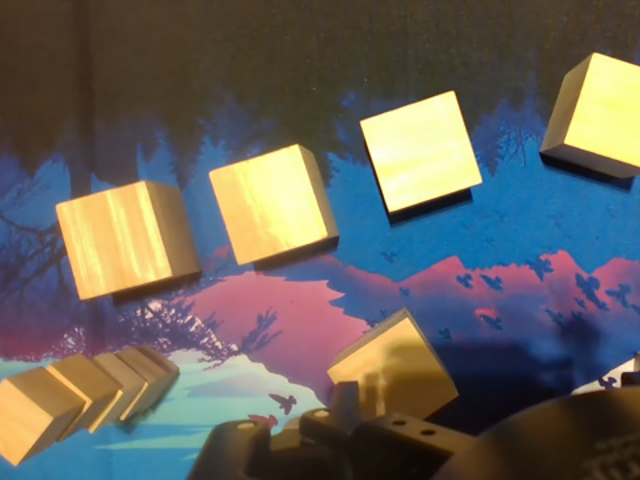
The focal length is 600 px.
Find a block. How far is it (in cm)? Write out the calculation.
Position in the image: (616, 111)
Edges: (597, 169), (631, 64)
Apparent size = sqrt((631 - 597)**2 + (169 - 64)**2) = 110 px
Actual size ~ 6.8 cm
Depth = focal length * actual size / apparent size = 600 * 6.8 / 110 = 37.1 cm
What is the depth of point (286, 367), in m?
0.427
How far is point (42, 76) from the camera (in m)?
0.424
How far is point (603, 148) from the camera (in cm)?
36.3
